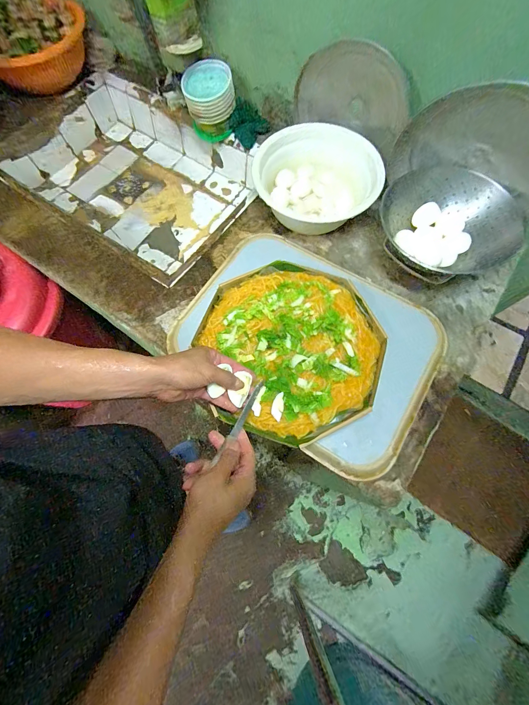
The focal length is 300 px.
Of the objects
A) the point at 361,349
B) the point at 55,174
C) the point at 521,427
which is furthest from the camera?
the point at 521,427

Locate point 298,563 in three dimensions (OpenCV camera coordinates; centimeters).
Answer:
(12.0, 76.8, 111.4)

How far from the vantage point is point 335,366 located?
0.48 m

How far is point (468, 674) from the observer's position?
101.3 centimetres

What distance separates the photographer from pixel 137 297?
599mm

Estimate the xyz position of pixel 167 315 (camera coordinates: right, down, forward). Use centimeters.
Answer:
(-19.5, -7.5, 58.6)

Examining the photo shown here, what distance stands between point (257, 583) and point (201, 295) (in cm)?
106.6

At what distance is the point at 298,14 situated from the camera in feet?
1.95

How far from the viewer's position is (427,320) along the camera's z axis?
573 millimetres

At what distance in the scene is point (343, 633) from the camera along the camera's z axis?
1.02m

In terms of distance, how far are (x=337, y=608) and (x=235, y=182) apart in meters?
1.42

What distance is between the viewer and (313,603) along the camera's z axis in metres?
1.06

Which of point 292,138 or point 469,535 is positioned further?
point 469,535

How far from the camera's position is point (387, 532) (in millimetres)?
1153

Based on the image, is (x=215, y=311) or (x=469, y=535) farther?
(x=469, y=535)

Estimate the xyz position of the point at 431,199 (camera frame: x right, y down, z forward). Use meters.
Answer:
(0.324, -0.300, 0.594)

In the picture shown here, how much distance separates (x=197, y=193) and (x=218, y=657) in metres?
1.45

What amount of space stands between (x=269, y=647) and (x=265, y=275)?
4.098ft

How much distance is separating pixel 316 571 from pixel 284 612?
0.550 feet

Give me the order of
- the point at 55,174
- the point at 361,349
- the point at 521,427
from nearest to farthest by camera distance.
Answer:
the point at 361,349 < the point at 55,174 < the point at 521,427

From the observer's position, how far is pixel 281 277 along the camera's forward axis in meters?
0.55

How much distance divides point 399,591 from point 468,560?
10.82 inches
